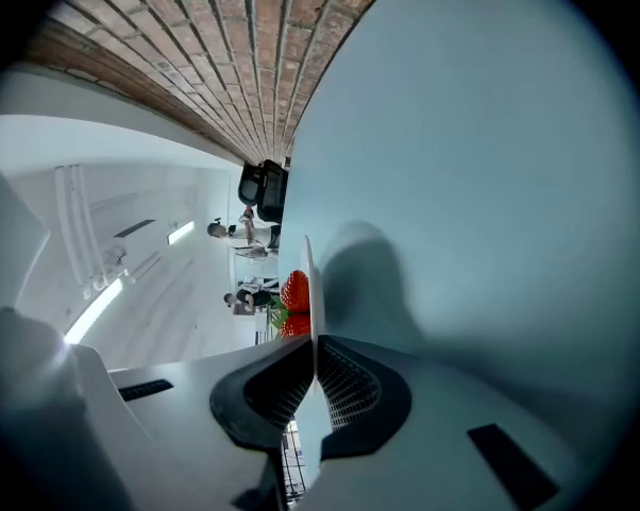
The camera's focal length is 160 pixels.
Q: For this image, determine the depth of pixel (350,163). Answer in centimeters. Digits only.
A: 15.2
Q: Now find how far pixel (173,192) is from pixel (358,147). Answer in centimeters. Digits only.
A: 423.6
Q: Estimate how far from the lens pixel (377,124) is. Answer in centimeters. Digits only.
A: 10.6
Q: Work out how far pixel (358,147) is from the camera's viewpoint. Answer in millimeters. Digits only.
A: 136
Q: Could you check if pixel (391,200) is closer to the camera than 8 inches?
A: yes
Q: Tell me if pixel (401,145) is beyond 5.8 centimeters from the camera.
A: yes
